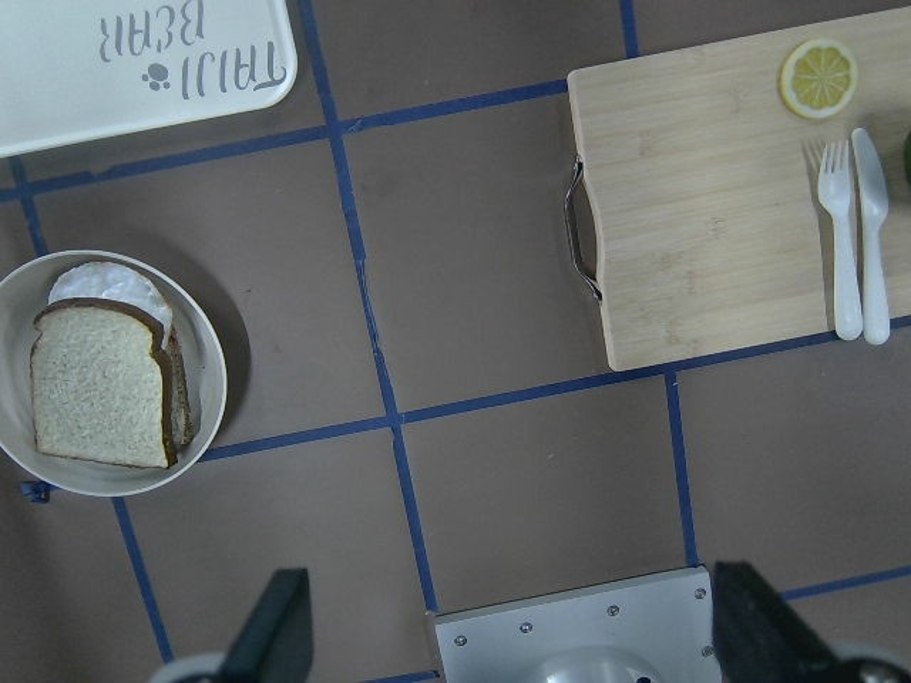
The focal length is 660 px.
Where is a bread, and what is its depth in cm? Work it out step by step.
Position in the image: (103, 370)
Edges: (33, 382), (174, 382)
Span in pixels = 174 - 33 = 141 px
Real span ≈ 10.7 cm
Depth = focal length × real span / span in pixels = 660 × 10.7 / 141 = 50.1 cm
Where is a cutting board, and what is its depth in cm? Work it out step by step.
Position in the image: (713, 228)
Edges: (733, 40), (787, 338)
Span in pixels = √((787 - 733)² + (338 - 40)²) = 303 px
Real span ≈ 23.8 cm
Depth = focal length × real span / span in pixels = 660 × 23.8 / 303 = 51.8 cm
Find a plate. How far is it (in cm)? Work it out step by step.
Position in the image: (26, 285)
Edges: (113, 253), (113, 495)
Span in pixels = 495 - 253 = 242 px
Real span ≈ 19.5 cm
Depth = focal length × real span / span in pixels = 660 × 19.5 / 242 = 53.2 cm
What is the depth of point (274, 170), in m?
0.516
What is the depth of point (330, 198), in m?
0.522
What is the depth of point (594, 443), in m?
0.571
